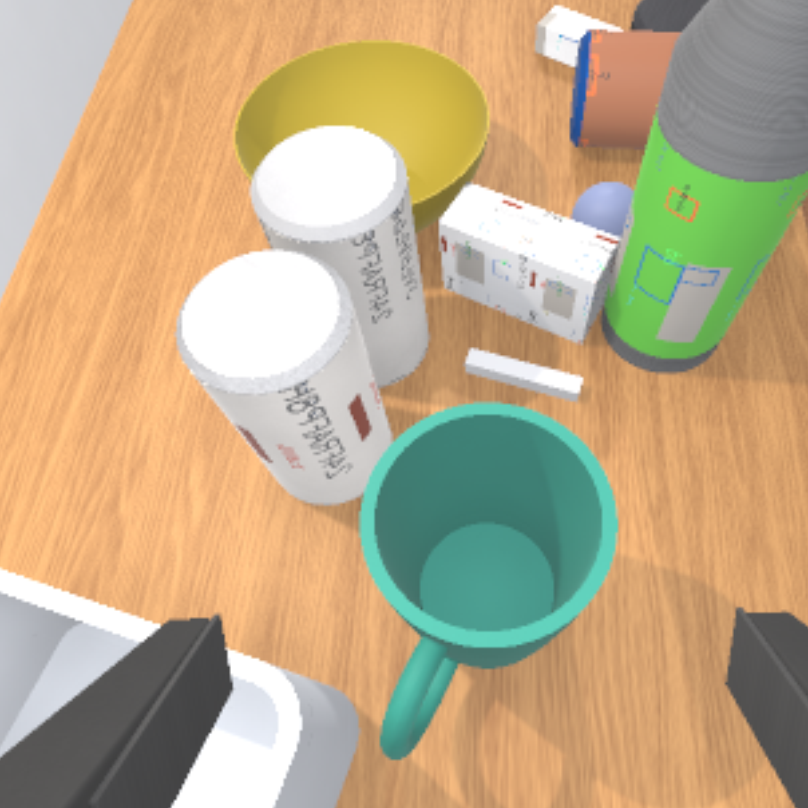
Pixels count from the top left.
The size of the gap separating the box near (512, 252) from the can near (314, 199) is 2.4 centimeters.
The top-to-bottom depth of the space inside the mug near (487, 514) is 10.5 centimeters.
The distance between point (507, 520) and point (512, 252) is 13.9 centimeters.
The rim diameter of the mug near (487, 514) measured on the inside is 7.4 centimeters.
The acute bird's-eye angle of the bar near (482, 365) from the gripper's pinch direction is 19°.
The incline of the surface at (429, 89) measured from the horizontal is 64°.
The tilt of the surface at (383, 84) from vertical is 28°.
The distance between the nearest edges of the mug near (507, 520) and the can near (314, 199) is 8.5 centimeters.
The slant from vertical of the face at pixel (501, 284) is 0°.
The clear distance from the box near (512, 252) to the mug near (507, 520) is 11.4 centimeters.
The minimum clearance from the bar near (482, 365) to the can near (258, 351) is 5.4 centimeters.
